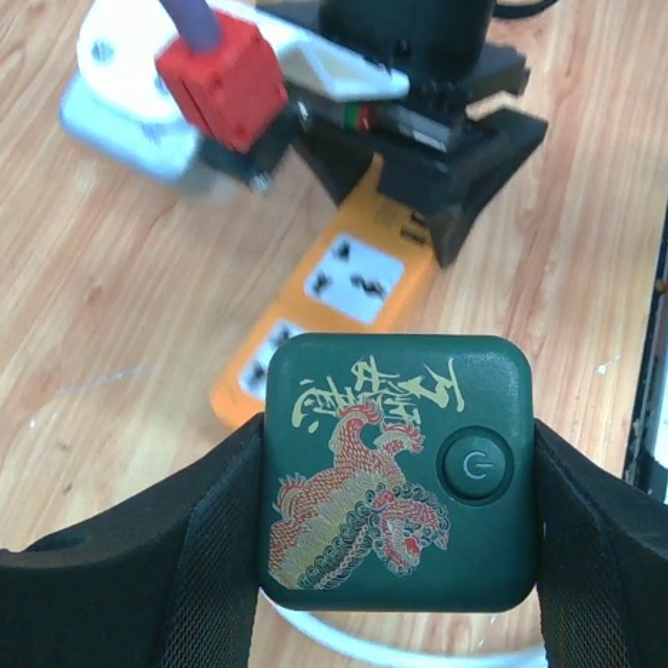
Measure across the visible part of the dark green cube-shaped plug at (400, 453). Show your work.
Physical size ≈ 5.1 cm
Edge pixels: (398, 609), (402, 335)
Size in pixels = sqrt((402 - 398)^2 + (609 - 335)^2) = 274 px
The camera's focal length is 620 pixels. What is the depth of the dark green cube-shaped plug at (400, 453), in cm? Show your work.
Distance from the camera = focal length * physical size / size in pixels = 620 * 5.1 / 274 = 11.5 cm
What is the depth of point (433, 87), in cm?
17.7
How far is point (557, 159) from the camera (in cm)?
34.7
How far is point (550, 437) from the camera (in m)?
0.13
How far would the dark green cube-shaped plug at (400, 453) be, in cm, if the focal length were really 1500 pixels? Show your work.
Distance from the camera = focal length * physical size / size in pixels = 1500 * 5.1 / 274 = 27.9 cm
